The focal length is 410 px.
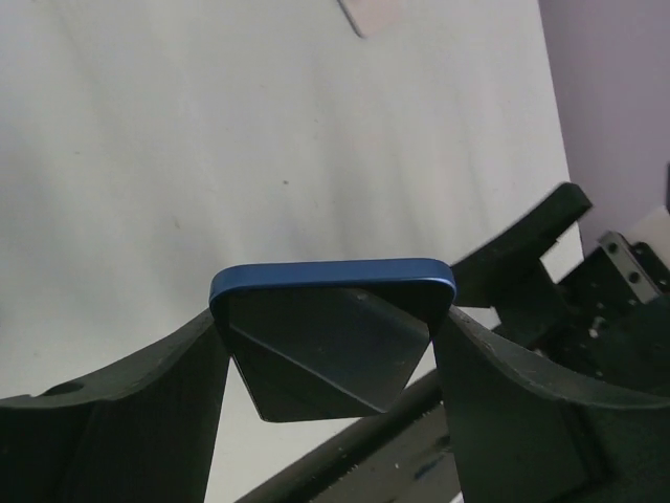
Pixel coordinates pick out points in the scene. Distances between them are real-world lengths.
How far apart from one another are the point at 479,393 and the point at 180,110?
1.059ft

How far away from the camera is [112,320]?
0.983 ft

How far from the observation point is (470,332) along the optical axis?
0.11 metres

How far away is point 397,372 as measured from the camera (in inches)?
6.04

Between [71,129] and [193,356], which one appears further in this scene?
[71,129]

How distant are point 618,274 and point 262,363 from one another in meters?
0.21

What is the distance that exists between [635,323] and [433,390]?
12.19 inches

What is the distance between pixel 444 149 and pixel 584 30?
0.37 metres

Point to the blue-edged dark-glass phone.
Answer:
[333,335]

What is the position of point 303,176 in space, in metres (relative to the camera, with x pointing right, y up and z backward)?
(-0.034, 0.076, -0.397)

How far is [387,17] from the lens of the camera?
46.1 centimetres

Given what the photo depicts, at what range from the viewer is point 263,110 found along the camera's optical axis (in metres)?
0.38

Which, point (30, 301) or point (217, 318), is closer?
point (217, 318)

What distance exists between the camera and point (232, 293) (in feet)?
0.38

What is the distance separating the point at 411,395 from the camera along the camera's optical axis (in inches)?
18.41

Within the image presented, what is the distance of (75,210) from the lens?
28.8cm

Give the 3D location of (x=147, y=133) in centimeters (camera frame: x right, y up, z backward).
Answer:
(-14.9, 9.4, -31.7)

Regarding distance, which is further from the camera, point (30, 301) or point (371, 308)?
point (30, 301)
